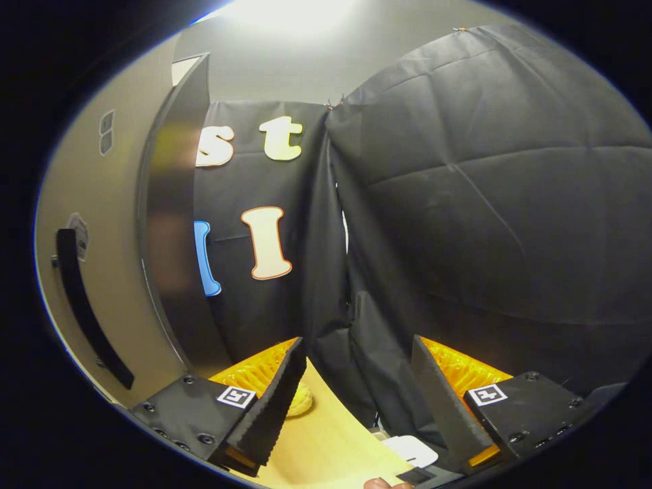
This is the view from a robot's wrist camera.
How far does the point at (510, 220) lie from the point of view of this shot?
Somewhere near 30.9 cm.
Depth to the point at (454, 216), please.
43.6 cm, roughly.
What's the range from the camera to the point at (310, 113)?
That's 97.9 cm.
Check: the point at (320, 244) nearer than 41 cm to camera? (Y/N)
N
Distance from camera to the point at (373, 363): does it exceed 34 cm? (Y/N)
Y
